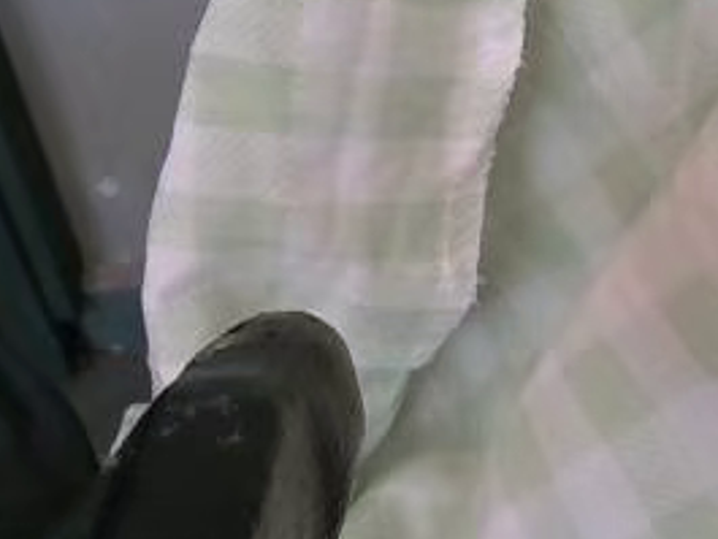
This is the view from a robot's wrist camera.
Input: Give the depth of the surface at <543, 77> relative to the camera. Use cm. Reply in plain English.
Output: From the lens, the surface at <543, 77> is about 18.0cm away.
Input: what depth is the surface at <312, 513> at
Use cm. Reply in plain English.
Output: The surface at <312, 513> lies at roughly 8.8cm from the camera.
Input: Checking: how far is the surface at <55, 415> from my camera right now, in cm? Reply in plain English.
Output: The surface at <55, 415> is at a depth of 27.8cm.
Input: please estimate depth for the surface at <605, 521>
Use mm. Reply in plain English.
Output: Measured from the camera, the surface at <605, 521> is 171mm away.
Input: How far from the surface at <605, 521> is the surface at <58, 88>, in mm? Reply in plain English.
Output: The 3D distance between the surface at <58, 88> and the surface at <605, 521> comes to 781mm.
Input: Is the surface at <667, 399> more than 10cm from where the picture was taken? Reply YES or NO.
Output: YES
